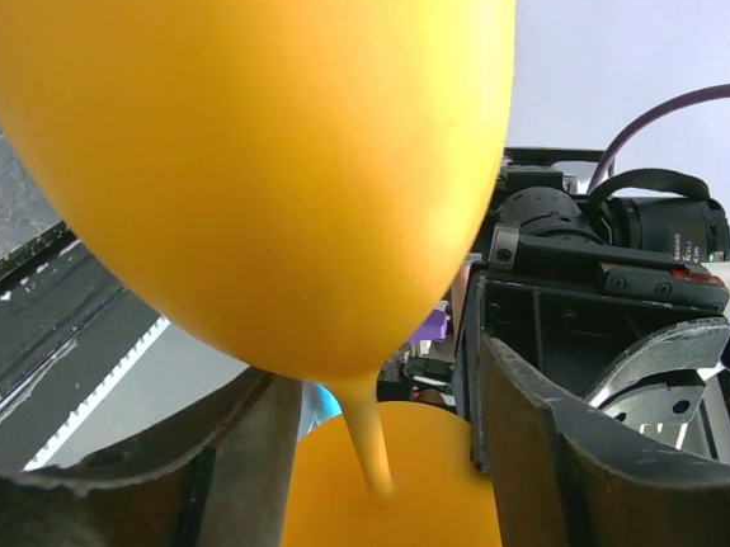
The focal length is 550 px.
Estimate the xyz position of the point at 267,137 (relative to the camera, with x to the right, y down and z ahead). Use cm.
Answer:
(-1.2, -1.7, 7.0)

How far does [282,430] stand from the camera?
10.8 cm

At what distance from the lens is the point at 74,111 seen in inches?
2.73

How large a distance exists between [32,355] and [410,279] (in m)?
0.403

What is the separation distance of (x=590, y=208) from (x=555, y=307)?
0.400ft

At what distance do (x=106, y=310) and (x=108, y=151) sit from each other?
0.438 metres

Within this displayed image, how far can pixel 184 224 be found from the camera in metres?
0.078

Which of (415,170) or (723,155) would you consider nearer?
(415,170)

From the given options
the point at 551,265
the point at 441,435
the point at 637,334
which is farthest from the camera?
the point at 551,265

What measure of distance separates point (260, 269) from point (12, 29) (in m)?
0.041

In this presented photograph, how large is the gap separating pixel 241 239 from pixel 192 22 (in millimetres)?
29

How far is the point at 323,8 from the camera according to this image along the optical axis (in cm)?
6.3

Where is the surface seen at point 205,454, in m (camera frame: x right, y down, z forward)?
(-0.020, 0.023, 0.072)

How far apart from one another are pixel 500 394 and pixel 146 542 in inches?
2.72

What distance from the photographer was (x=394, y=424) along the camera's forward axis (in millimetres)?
172

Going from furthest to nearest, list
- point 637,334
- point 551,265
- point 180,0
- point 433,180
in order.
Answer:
point 551,265 > point 637,334 > point 433,180 > point 180,0

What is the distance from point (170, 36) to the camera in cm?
6.2

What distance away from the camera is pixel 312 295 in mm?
87

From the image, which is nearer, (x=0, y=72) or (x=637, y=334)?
(x=0, y=72)

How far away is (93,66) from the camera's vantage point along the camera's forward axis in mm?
65

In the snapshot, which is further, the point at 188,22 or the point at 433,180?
the point at 433,180

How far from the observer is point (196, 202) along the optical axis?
0.248ft

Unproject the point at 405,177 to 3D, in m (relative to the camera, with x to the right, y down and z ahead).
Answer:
(0.006, -0.014, 0.079)
